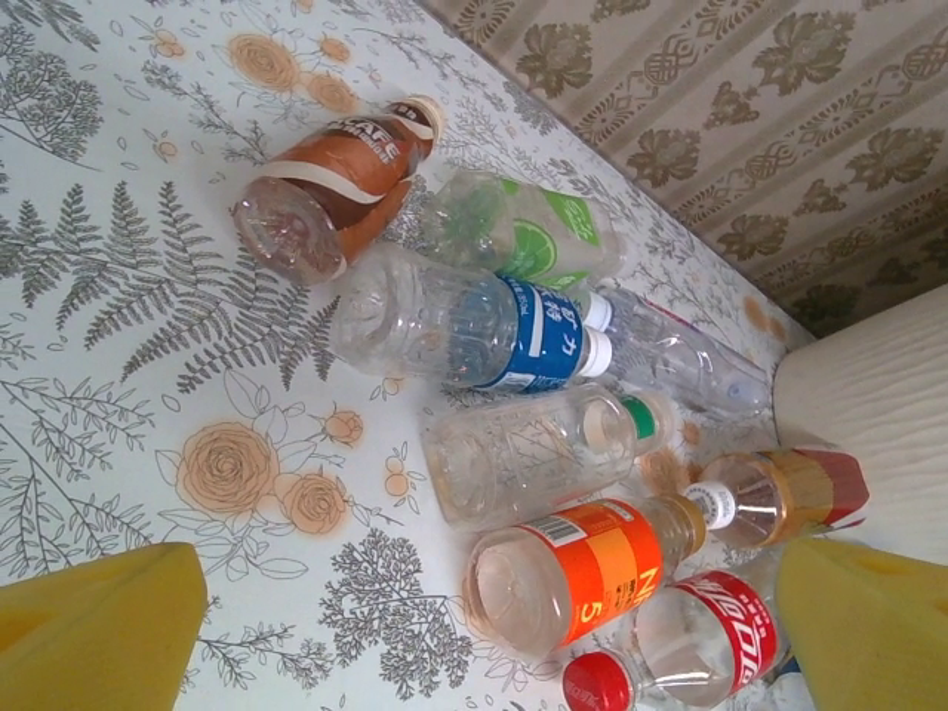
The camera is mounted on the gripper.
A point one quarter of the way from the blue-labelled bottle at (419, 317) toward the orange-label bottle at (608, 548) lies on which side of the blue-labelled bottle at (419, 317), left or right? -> right
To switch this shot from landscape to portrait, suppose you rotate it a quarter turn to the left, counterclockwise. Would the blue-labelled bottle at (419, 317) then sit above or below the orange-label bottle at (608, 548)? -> below
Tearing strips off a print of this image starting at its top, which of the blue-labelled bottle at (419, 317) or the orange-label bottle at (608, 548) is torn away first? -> the blue-labelled bottle
